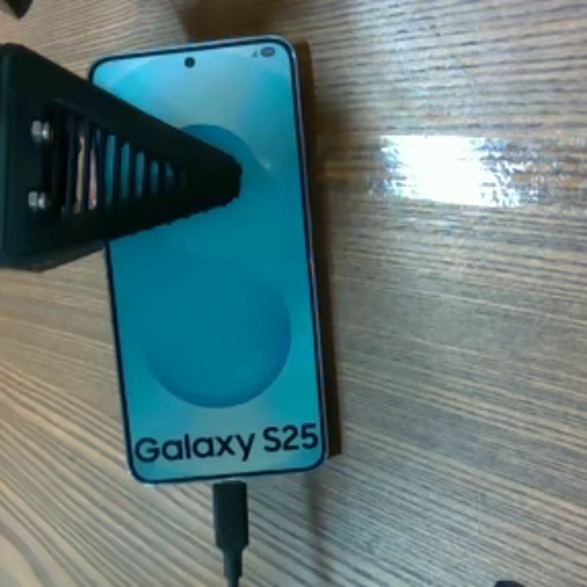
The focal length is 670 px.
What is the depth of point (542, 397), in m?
0.178
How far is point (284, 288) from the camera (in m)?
0.225
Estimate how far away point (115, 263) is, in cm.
22.9
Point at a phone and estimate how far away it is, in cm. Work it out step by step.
Pixel: (212, 276)
Edges: (191, 45), (230, 474)
Span in pixels = √((230 − 191)² + (474 − 45)²) = 431 px
Actual span ≈ 14.5 cm
Depth = focal length × actual span ÷ span in pixels = 670 × 14.5 ÷ 431 = 22.5 cm
